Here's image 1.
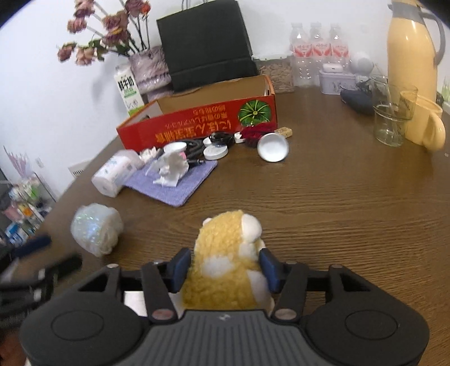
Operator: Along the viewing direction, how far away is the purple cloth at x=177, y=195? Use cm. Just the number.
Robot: 27.2
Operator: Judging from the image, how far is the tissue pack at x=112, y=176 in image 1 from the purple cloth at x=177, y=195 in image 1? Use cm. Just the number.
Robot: 12.9
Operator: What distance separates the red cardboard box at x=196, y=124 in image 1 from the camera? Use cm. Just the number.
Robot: 35.8
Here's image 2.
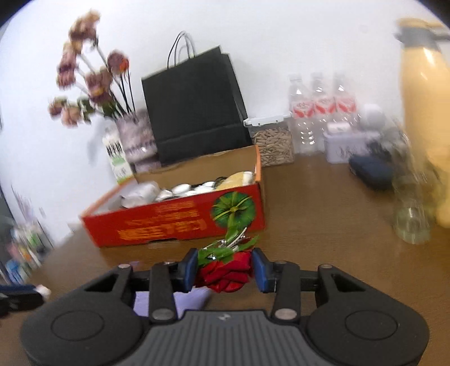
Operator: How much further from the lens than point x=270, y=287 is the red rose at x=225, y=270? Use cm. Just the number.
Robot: 3.3
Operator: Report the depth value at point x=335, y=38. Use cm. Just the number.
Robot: 37.1
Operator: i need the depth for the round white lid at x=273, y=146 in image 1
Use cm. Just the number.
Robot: 27.9
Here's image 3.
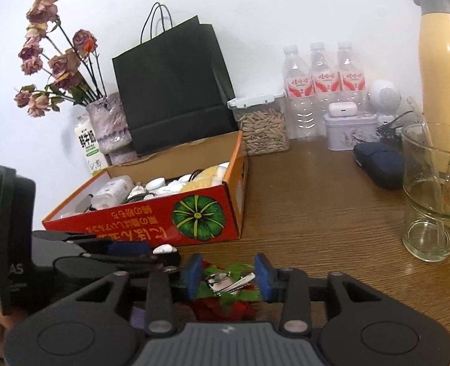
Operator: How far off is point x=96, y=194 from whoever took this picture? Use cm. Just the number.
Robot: 41.7
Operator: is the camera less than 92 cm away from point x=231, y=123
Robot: Yes
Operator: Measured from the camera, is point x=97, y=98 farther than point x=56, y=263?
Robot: Yes
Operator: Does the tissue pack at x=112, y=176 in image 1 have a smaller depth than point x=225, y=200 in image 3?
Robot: No
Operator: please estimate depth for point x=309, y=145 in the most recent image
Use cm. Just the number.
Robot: 46.3
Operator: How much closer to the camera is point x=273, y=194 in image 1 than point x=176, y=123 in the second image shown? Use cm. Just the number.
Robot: 26.5
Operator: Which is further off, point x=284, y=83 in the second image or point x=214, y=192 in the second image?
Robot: point x=284, y=83 in the second image
